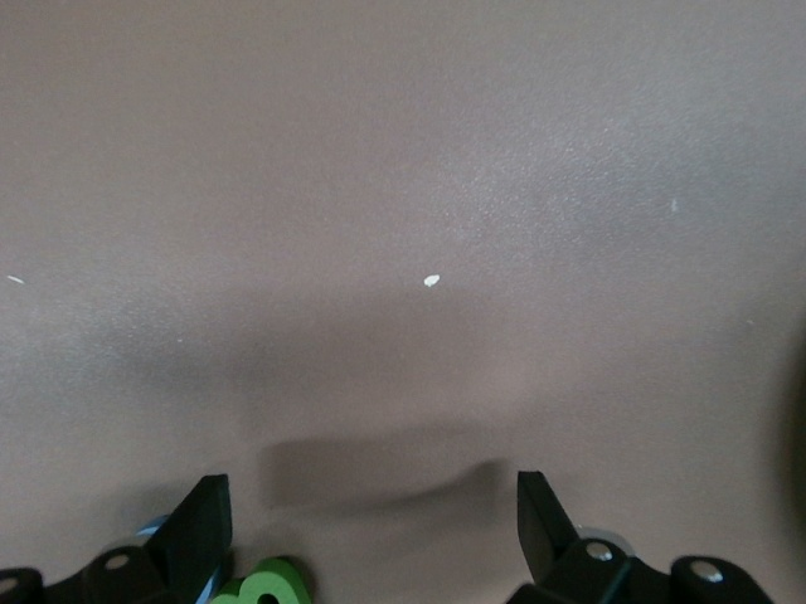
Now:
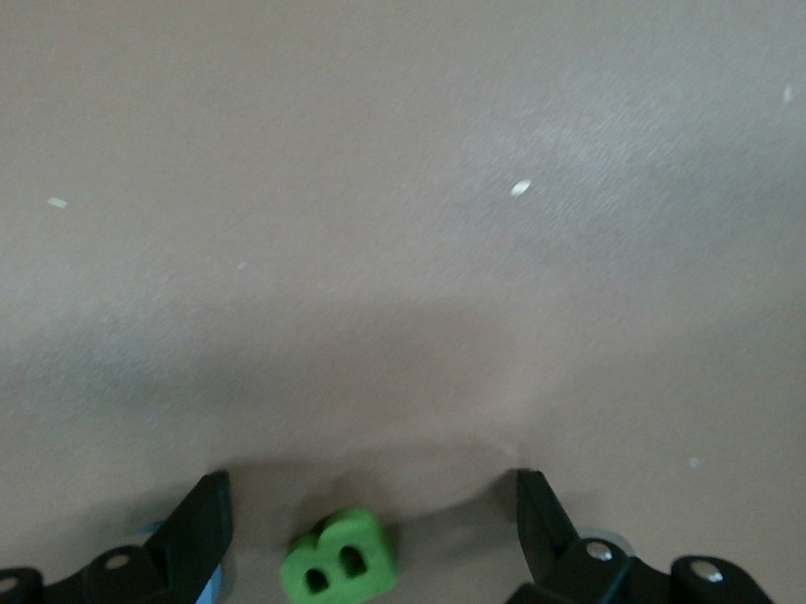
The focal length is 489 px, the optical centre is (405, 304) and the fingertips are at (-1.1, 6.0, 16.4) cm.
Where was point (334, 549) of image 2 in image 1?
[253, 597]
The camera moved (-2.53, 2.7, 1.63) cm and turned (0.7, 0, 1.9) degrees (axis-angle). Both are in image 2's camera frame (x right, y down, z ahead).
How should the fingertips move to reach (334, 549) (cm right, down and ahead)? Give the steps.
In image 1: (253, 597)
Lens distortion: small
Without the rotation = (253, 597) rotated by (-0.7, 0, -1.9) degrees = (262, 610)
Disparity in x = 262 - 334 = -72 px
Pixels from centre = 262 - 405 = -143 px
Depth = (focal length * move right - pixels from centre * move ahead) / disparity = (489 * (-2.53) - (-143) * 1.63) / (-72) = (-1237.17 - (-233.09)) / (-72) = -1004.08 / (-72) = 13.9 cm
Right of the camera = (x - centre x) * depth / focal length = (334 - 405) * 13.9 / 489 = -2.0 cm
Down from the camera = (y - centre y) * depth / focal length = (549 - 304) * 13.9 / 489 = 7.0 cm
Offset = (right, down, depth) - fingertips = (-2.0, 7.0, 13.9) - (-1.1, 6.0, 16.4) = (-0.9, 1.0, -2.5) cm
Would closing now pinch that exact spot? yes
